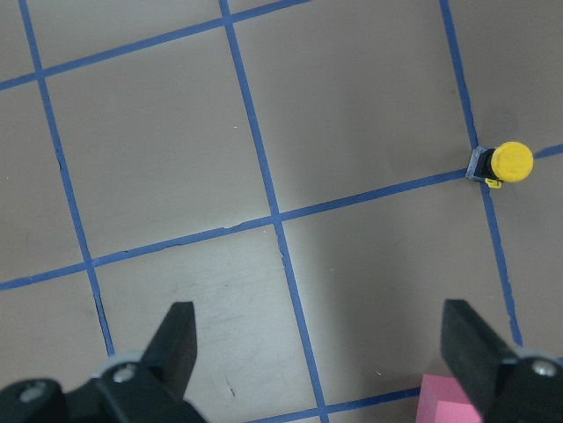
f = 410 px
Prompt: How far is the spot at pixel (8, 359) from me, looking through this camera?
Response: 20.3 inches

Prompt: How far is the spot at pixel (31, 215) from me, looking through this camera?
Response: 19.8 inches

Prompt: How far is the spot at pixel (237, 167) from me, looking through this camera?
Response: 18.9 inches

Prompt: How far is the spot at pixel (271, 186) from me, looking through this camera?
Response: 18.9 inches

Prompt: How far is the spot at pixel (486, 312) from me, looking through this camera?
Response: 18.5 inches

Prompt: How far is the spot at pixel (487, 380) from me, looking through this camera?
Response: 4.3 inches

